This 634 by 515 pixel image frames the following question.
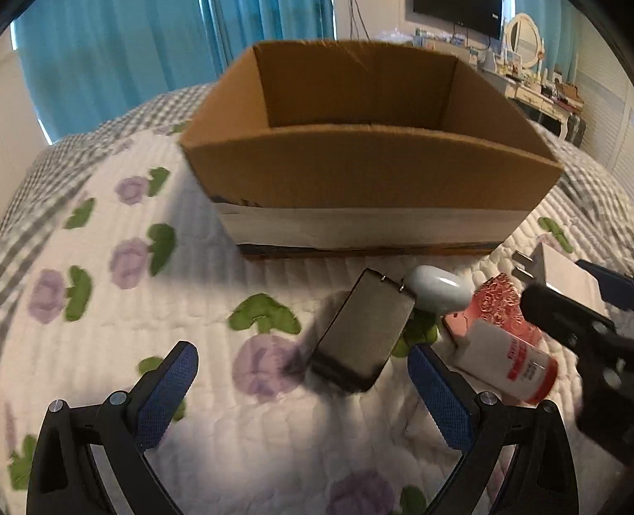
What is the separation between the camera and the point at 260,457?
11.0 cm

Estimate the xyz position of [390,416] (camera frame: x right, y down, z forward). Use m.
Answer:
(0.047, 0.097, 0.131)

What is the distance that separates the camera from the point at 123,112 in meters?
0.780

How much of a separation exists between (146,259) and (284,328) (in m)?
0.123

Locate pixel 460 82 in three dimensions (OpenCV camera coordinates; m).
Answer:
(0.154, -0.186, 0.191)

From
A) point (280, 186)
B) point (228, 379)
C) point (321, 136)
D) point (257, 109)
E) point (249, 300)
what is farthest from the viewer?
point (257, 109)

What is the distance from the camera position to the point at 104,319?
0.134 m

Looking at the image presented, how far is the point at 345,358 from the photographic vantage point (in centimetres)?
12.4

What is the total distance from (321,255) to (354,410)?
0.109 m

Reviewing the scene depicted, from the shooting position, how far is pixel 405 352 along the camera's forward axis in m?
0.159

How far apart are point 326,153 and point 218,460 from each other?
0.566 feet

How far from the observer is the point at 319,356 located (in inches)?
4.93

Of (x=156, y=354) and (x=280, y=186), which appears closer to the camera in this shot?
(x=280, y=186)

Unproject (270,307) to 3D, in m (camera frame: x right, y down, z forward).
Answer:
(-0.032, 0.034, 0.170)

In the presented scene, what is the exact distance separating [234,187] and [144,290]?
0.115 metres

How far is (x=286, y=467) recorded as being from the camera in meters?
0.107

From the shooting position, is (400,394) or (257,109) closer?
(400,394)

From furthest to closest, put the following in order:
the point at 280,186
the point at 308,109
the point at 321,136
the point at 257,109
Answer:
the point at 308,109 > the point at 257,109 > the point at 280,186 > the point at 321,136

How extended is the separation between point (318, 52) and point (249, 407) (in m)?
0.303

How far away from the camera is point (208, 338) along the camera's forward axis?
6.03 inches

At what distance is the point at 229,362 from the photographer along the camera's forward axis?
0.479 ft

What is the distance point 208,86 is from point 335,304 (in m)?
0.486

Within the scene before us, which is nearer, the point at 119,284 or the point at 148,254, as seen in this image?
the point at 119,284
